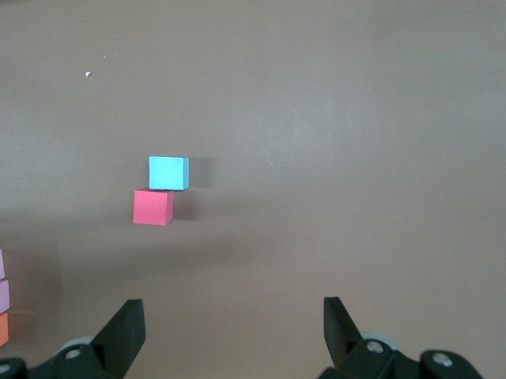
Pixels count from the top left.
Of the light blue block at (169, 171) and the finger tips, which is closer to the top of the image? the light blue block at (169, 171)
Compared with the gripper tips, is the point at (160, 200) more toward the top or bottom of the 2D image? top
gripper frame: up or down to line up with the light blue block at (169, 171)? up
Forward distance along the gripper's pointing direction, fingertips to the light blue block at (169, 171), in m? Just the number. 0.392
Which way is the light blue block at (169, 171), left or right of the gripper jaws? left
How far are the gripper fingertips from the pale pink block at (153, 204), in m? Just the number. 0.424
